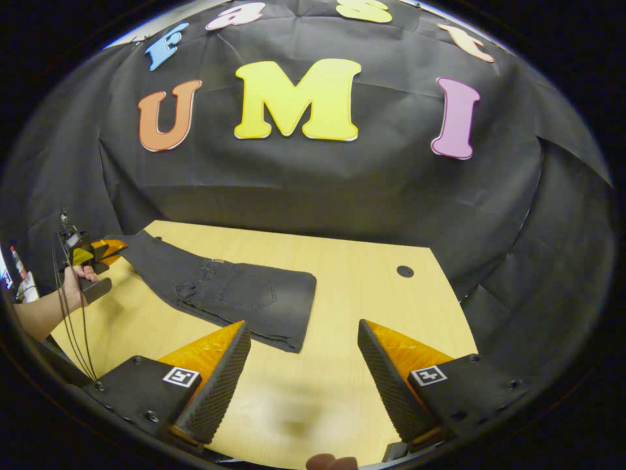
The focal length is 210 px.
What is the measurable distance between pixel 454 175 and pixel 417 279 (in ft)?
1.317

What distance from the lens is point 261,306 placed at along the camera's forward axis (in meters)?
0.433

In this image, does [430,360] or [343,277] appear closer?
[430,360]

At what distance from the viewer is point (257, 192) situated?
666 mm

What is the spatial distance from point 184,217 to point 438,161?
0.958 meters

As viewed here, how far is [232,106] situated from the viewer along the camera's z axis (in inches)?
19.85

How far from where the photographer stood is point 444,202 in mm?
608

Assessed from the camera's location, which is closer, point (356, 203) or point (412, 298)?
point (412, 298)

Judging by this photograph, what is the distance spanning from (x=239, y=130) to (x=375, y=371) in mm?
707

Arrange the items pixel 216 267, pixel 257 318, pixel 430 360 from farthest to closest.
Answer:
pixel 216 267, pixel 257 318, pixel 430 360

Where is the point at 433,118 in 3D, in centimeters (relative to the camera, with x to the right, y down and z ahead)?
(37.5, -40.7, 46.5)

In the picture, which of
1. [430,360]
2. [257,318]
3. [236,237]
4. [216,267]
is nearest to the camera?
[430,360]

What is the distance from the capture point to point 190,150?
0.580 meters

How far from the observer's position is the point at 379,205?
655 millimetres

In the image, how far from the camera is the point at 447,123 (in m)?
0.461

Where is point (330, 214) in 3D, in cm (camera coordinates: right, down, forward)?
(5.8, -7.8, 69.1)

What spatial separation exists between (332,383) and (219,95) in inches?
35.80

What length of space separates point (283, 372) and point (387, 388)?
31.7cm

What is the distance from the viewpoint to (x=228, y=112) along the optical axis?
0.516 meters

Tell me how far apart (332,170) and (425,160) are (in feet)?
0.993

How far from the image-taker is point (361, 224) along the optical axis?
70.1 cm

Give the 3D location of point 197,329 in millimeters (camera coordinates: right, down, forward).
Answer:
(-251, 235, 364)
